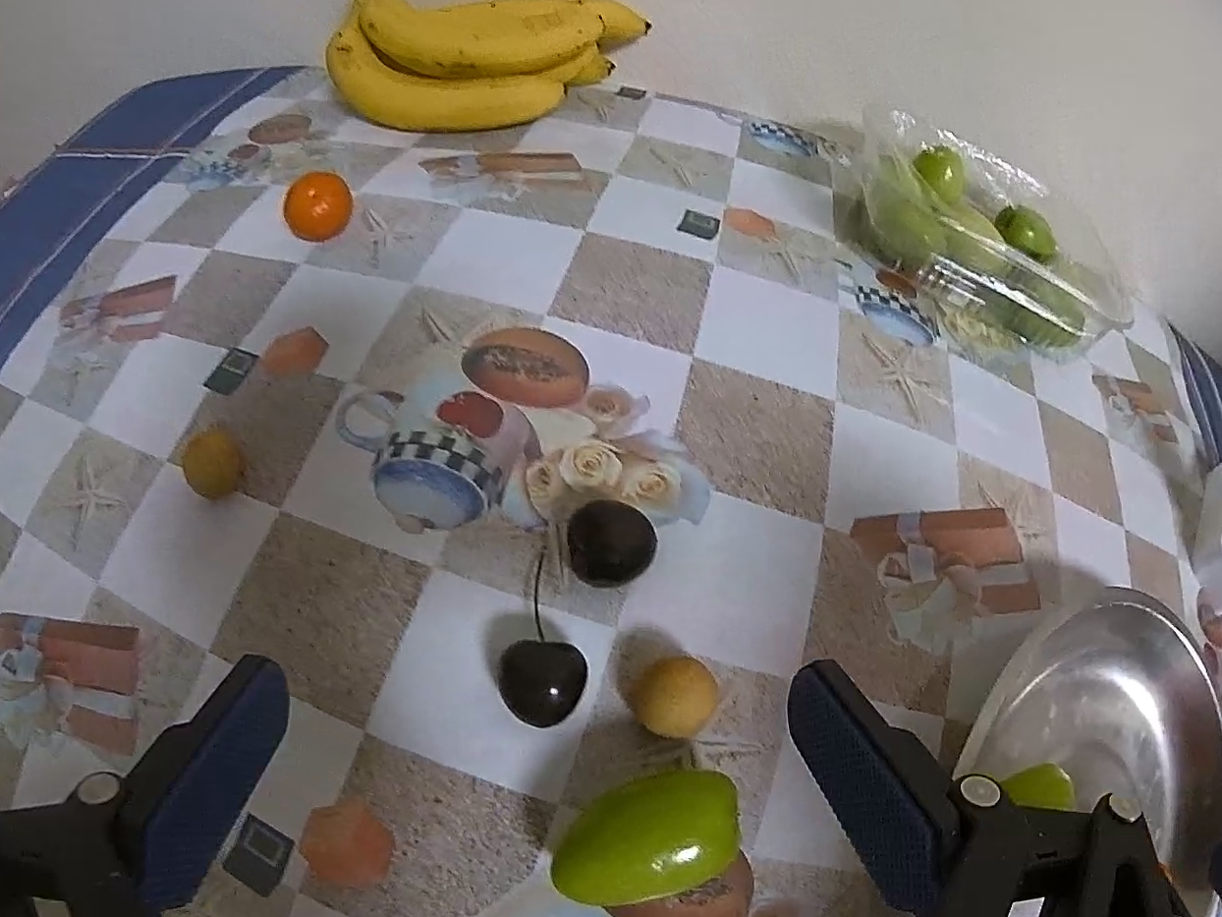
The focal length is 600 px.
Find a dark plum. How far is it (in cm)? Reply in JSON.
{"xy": [610, 543], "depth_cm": 18.7}
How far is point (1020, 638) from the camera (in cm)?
18.5
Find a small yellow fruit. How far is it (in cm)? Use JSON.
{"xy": [677, 697], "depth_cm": 16.6}
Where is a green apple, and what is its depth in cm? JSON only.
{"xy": [647, 837], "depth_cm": 13.6}
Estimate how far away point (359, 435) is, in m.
0.231
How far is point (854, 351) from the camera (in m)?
0.250
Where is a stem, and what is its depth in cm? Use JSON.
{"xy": [536, 601], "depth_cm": 19.5}
